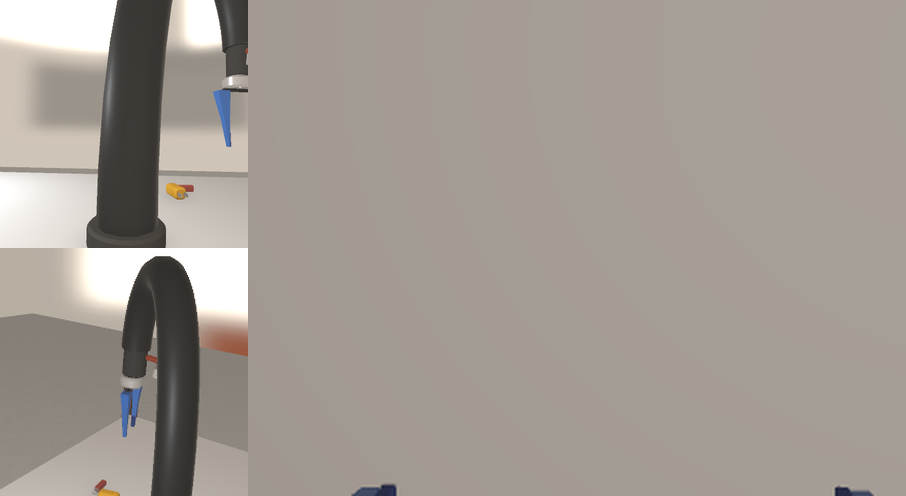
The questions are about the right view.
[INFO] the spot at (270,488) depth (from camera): 27.5 cm.
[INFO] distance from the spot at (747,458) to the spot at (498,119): 9.4 cm.
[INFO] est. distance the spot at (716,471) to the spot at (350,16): 12.8 cm.
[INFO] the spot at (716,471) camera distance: 26.8 cm.
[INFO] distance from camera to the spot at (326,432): 27.2 cm.
